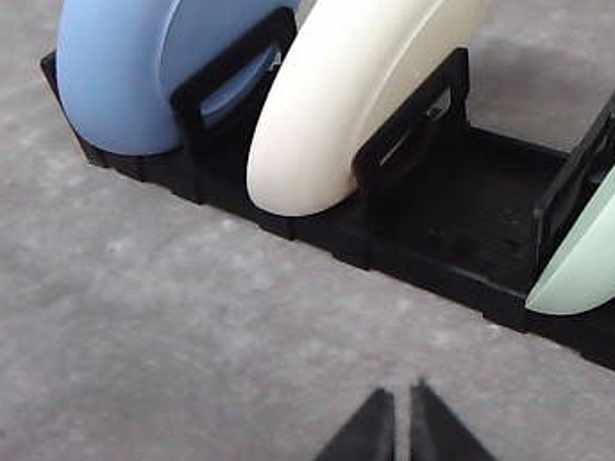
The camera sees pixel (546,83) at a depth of 51.5 centimetres.
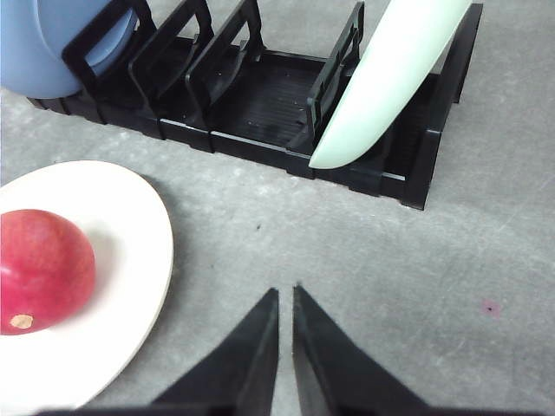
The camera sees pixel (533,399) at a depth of 20.6 centimetres.
